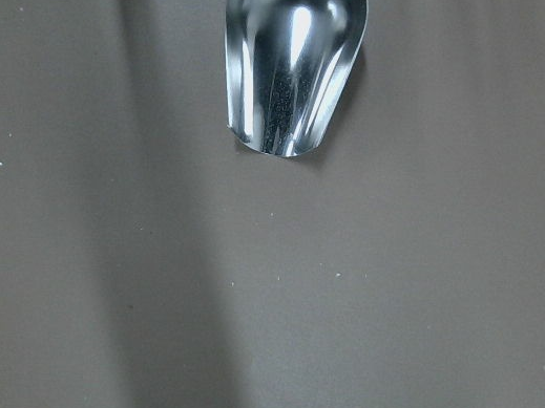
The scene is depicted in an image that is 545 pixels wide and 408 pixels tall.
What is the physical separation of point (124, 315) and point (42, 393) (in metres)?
0.091

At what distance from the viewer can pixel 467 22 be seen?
36.1cm

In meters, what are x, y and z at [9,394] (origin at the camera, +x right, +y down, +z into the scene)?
(-0.206, 0.150, 0.383)

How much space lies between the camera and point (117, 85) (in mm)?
372

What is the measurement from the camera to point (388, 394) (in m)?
0.374

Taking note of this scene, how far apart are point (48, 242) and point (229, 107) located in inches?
6.86

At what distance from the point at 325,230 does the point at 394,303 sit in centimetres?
7.8

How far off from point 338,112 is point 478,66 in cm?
11.0

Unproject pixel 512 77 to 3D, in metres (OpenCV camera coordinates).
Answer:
(0.181, -0.096, 0.361)

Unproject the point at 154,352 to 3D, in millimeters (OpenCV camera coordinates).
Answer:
(-91, 116, 379)

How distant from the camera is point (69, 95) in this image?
373 millimetres

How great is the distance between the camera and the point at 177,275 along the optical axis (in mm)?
376

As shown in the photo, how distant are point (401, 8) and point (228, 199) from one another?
0.194 meters

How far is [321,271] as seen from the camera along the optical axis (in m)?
0.372

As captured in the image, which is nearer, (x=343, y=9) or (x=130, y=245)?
(x=343, y=9)

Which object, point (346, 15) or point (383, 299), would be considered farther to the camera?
point (383, 299)

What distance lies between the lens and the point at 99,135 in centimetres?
37.4

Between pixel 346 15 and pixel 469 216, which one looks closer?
pixel 346 15

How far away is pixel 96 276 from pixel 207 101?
16.0cm

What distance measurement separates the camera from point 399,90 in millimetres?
365

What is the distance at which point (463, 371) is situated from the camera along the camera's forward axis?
14.64 inches
